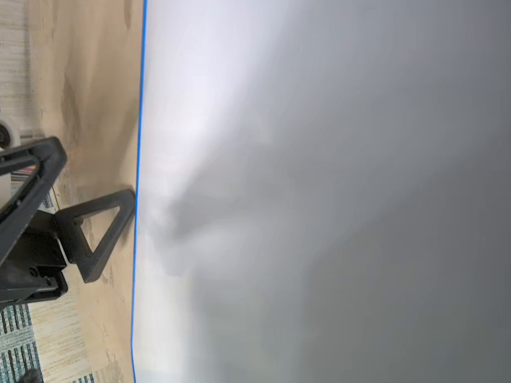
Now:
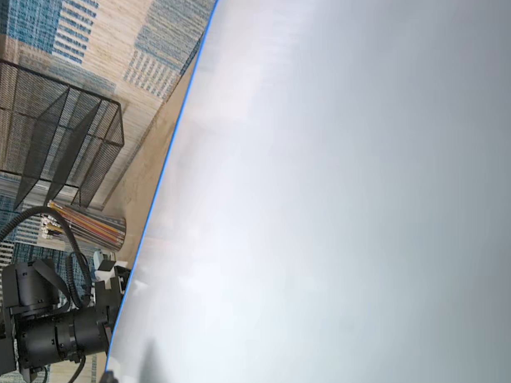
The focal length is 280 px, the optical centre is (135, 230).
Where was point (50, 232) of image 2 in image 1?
out of view
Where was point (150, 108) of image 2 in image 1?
out of view
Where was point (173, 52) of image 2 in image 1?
out of view
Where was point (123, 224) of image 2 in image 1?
hidden
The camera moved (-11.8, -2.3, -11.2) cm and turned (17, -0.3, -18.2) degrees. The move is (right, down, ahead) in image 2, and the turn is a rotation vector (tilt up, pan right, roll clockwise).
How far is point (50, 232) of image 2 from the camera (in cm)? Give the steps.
In image 1: out of view, so can't triangulate
Estimated depth ≈ 64.0 cm
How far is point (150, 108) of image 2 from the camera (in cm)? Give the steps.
In image 1: out of view, so can't triangulate
Estimated depth ≈ 67.8 cm
